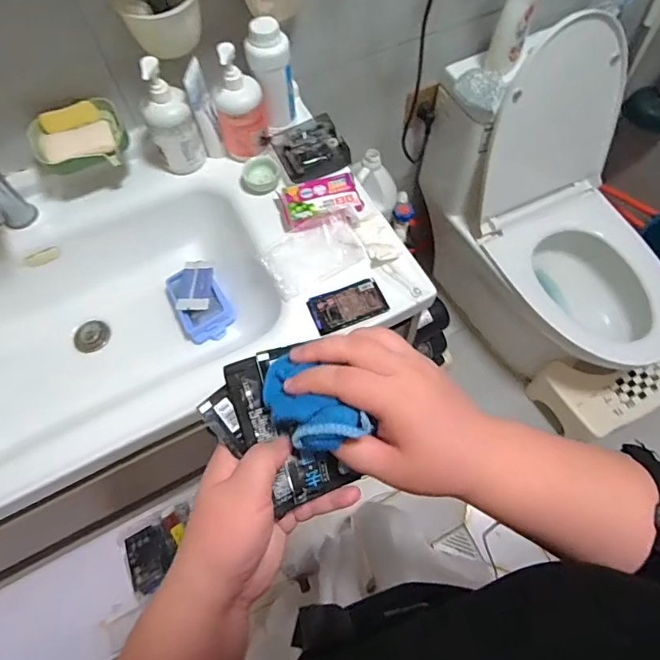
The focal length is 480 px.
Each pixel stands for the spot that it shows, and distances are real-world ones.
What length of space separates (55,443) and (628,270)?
4.141 ft

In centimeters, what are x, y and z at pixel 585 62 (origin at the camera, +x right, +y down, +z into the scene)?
(54.2, -56.8, 98.0)

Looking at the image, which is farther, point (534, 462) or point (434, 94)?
point (434, 94)

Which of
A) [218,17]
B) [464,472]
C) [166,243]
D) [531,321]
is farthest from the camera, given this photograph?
[531,321]

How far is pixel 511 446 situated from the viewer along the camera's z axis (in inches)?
12.01

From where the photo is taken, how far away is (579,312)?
124.5cm

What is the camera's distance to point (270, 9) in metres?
0.690

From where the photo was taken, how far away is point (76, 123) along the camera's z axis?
722 mm

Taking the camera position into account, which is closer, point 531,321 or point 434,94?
point 434,94

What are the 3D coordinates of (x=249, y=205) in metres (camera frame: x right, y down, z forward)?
(-0.131, -0.204, 0.775)

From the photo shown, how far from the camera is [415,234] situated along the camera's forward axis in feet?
4.791

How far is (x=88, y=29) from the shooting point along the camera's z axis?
65.4 cm

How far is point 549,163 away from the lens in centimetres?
120.5

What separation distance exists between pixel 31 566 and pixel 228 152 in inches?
38.40

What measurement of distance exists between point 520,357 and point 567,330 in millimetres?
305

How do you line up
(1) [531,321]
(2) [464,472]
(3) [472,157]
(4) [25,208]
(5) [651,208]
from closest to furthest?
(2) [464,472] < (4) [25,208] < (3) [472,157] < (1) [531,321] < (5) [651,208]

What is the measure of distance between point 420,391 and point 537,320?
0.945 m

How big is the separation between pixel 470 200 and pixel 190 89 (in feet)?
2.272

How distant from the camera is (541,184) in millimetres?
1256

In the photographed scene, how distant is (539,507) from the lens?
11.77 inches

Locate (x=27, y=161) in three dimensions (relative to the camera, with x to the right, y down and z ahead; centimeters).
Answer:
(-49.3, -27.6, 77.6)

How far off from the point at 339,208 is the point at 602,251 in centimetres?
80.0

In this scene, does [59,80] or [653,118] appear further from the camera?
[653,118]
